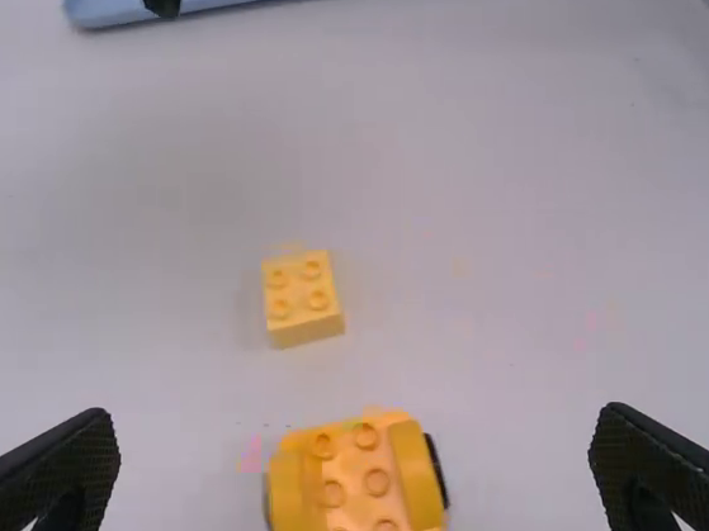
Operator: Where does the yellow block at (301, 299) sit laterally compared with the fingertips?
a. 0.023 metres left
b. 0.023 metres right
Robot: a.
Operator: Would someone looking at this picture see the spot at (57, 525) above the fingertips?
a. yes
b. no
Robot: b.
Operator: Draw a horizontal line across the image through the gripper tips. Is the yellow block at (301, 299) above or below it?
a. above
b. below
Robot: a.
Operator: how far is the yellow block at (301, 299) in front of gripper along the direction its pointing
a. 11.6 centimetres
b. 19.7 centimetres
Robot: a.
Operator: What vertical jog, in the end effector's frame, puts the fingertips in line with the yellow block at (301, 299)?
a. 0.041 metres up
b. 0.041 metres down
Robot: b.
